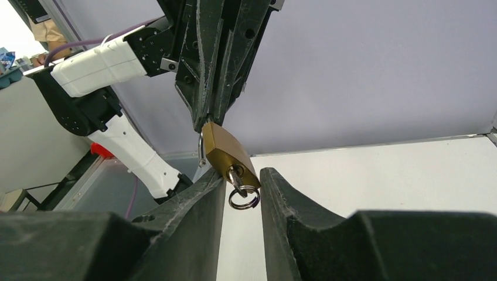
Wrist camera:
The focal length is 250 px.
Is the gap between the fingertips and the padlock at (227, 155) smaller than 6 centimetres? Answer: Yep.
